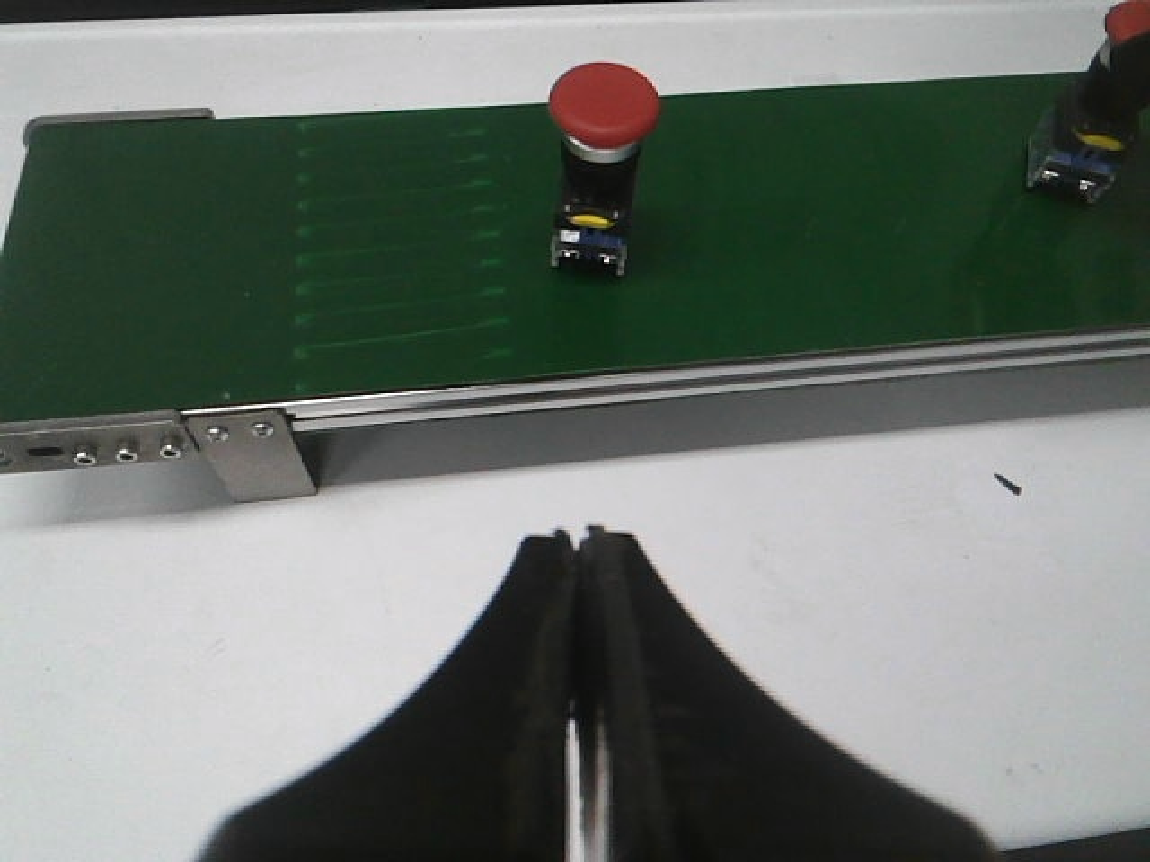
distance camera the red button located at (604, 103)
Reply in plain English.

Roughly 12 inches.

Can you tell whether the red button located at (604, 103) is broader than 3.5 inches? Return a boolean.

False

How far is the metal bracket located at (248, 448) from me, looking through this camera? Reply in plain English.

13 inches, roughly.

